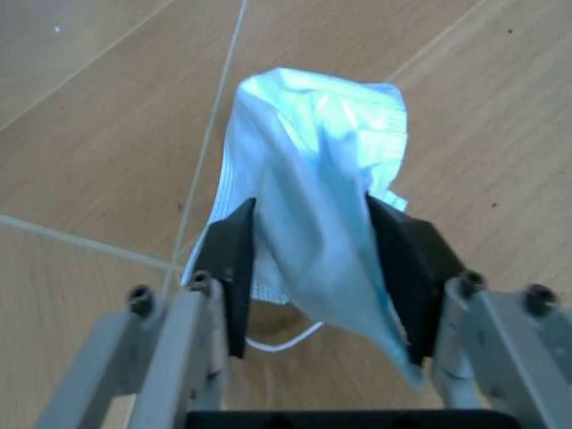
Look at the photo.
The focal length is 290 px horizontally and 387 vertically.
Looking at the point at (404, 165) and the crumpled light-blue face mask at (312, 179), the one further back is the point at (404, 165).
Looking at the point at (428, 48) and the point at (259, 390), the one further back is the point at (428, 48).
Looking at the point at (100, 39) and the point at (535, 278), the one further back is the point at (100, 39).
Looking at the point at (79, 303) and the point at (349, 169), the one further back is the point at (79, 303).
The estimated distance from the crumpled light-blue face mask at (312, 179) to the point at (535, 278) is 4 inches.
